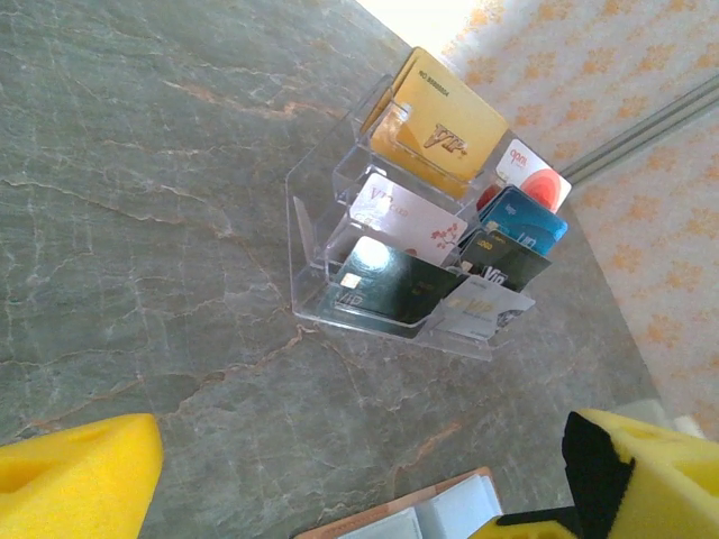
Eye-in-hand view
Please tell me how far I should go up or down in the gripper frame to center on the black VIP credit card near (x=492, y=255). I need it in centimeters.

down: 5.3 cm

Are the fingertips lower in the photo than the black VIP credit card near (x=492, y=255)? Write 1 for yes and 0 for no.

1

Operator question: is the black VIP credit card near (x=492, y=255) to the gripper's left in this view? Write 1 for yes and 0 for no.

0

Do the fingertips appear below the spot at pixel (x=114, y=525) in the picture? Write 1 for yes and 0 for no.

0

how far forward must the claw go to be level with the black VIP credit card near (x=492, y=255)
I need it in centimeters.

21.5 cm

